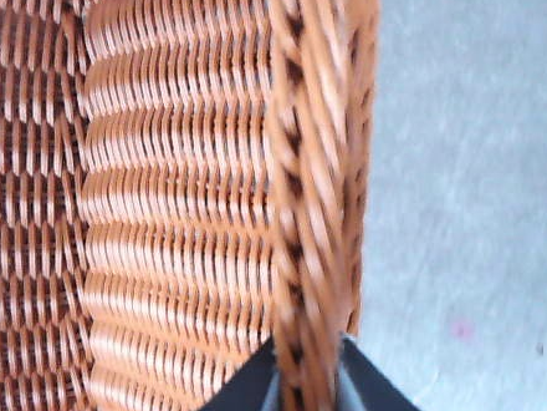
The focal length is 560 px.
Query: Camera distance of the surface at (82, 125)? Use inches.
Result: 10.2 in
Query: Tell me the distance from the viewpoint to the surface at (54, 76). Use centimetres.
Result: 25.5 cm
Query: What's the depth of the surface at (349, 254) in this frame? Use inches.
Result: 4.6 in
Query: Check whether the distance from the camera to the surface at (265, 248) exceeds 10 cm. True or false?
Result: true
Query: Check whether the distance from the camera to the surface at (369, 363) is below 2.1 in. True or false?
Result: false
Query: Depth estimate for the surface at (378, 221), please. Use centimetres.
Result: 29.6 cm
